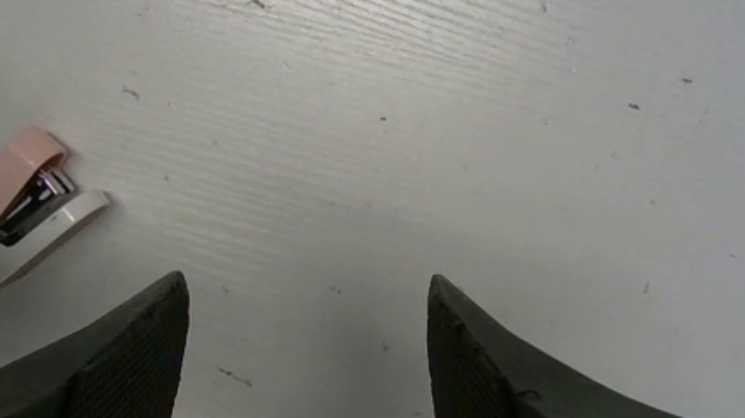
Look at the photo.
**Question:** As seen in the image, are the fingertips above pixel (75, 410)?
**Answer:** Yes.

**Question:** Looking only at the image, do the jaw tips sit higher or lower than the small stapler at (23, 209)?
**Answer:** In the image, the jaw tips appear lower than the small stapler at (23, 209).

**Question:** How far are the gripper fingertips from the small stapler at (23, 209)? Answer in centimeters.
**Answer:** Around 15.9 cm, I'd say.

